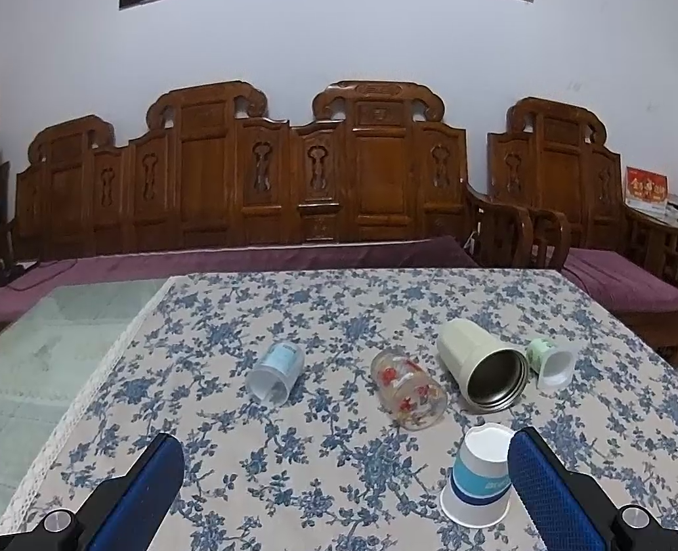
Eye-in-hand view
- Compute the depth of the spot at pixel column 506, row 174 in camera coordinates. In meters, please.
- 1.556 m or so.
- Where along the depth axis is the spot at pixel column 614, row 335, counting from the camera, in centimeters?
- Roughly 64.0 cm from the viewpoint.
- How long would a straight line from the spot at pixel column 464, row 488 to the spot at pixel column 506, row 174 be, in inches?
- It's about 59.6 in.
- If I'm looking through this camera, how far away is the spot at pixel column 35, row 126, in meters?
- 1.486 m from the camera.
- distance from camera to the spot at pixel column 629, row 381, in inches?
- Around 19.8 in.
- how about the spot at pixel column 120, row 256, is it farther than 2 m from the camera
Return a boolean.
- false
